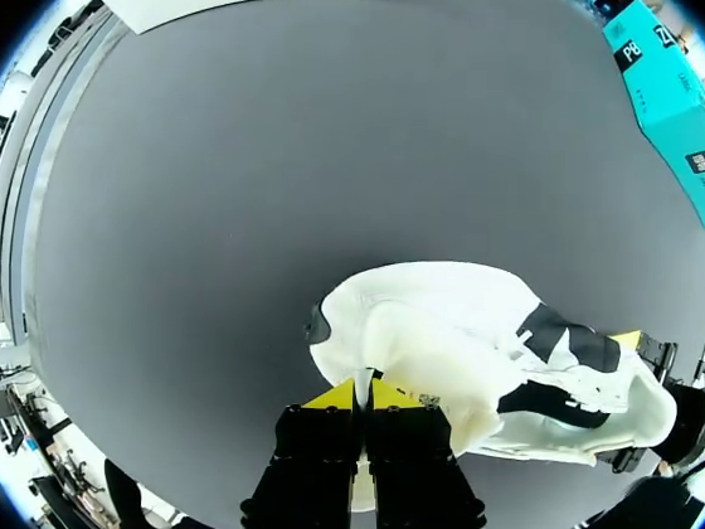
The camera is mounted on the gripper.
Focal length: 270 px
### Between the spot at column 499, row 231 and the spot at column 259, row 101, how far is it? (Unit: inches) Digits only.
8.5

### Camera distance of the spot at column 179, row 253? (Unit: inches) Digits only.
7.2

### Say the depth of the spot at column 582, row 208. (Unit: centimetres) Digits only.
17.1

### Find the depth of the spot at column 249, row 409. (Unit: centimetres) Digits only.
18.2

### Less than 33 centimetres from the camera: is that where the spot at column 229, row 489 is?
Yes.

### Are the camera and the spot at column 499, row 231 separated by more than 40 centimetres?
No.

